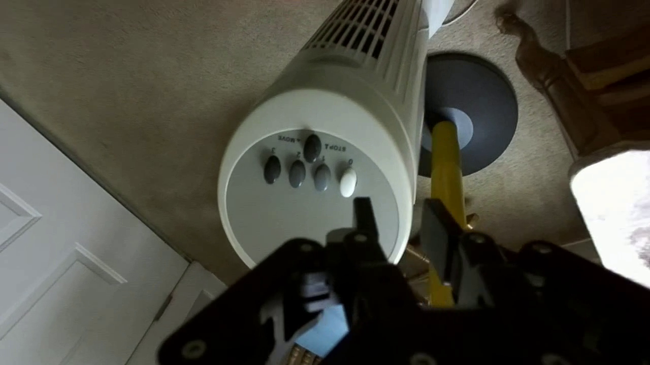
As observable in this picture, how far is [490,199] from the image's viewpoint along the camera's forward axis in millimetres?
1078

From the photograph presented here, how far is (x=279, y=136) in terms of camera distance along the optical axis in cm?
24.6

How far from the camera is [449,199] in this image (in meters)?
0.68

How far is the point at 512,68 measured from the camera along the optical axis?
0.86m

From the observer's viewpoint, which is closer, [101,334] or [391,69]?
[391,69]

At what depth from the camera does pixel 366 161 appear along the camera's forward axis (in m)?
0.24

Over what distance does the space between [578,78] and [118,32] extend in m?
1.10

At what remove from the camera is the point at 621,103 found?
0.43 meters

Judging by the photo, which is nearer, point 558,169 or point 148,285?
point 558,169

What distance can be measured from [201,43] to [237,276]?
0.98 m

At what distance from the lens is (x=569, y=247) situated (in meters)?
1.11

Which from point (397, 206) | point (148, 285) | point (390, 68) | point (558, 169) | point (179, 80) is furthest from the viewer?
point (148, 285)

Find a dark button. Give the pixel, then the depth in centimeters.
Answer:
[312,147], 24.0 centimeters

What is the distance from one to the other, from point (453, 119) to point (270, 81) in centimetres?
49.7

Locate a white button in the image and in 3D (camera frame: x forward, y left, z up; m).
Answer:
[348, 182], at (0.243, -0.014, 0.001)

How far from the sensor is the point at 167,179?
1338mm

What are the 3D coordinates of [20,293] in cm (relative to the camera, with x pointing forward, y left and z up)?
(109.8, 90.2, -32.2)

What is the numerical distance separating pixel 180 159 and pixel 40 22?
1.763 feet

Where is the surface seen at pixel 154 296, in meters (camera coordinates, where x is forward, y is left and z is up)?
(1.399, 0.647, -0.422)
